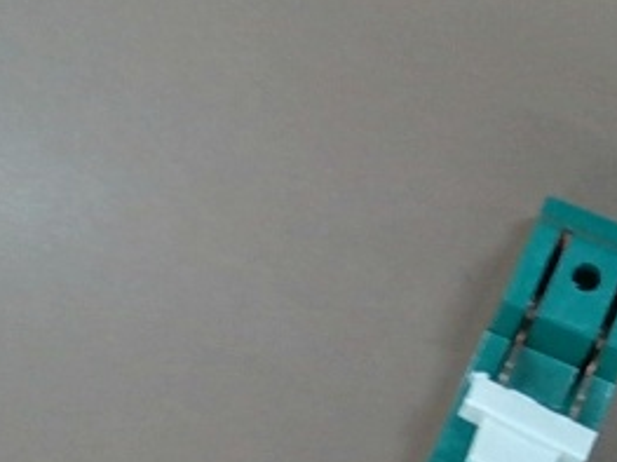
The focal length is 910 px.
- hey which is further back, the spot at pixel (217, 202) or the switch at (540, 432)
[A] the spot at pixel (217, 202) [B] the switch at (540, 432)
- A
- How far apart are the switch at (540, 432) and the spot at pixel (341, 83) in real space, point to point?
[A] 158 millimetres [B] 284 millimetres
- A
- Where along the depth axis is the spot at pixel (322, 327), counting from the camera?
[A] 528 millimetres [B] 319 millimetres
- B
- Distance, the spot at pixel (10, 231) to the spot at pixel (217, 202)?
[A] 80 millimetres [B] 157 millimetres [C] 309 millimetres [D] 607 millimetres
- A
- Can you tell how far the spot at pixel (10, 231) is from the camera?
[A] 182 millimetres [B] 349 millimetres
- B
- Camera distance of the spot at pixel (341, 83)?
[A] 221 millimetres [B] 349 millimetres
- B
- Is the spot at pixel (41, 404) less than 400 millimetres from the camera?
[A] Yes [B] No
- A
